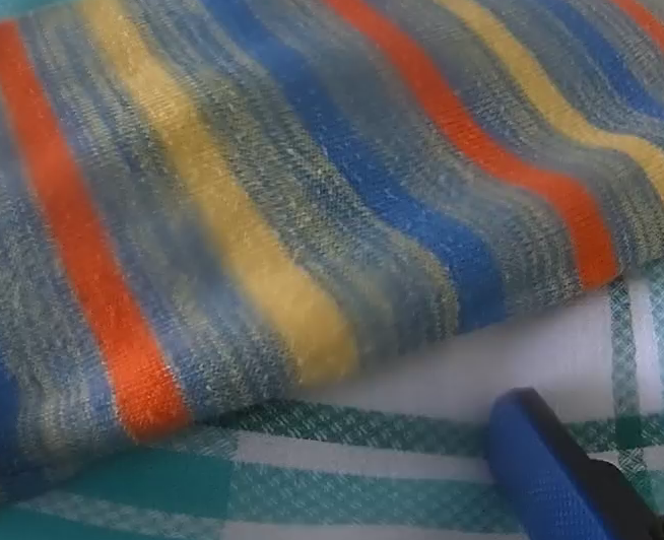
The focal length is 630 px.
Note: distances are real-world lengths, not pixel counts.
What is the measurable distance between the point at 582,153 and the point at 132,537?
0.370 feet

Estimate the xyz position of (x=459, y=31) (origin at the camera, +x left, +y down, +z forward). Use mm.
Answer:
(-32, -55, 140)

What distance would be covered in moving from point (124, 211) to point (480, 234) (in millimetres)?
64

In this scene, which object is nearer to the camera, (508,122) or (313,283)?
(313,283)

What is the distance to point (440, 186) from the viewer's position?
11.8 cm

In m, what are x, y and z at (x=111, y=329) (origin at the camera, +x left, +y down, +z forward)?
(0.034, 0.010, 0.095)

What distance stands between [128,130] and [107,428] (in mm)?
59

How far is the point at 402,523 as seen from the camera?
84 mm

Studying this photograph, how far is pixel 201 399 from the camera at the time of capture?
0.091m

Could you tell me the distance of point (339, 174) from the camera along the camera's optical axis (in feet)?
0.382

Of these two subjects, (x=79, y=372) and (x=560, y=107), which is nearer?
(x=79, y=372)

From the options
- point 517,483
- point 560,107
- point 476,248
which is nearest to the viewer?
point 517,483

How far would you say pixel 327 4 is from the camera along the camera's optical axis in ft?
0.454

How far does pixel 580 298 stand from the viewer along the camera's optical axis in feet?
0.358

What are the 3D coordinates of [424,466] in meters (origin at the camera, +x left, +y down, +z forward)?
(-0.014, 0.029, 0.090)

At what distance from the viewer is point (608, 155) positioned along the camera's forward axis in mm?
126

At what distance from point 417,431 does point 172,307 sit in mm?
43

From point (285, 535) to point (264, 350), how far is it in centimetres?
2.9

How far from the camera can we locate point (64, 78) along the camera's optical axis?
0.122 meters

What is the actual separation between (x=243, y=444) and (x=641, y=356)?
7.1 cm

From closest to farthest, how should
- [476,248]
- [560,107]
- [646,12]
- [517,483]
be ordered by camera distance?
[517,483] < [476,248] < [560,107] < [646,12]

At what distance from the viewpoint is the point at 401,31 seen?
0.447 feet
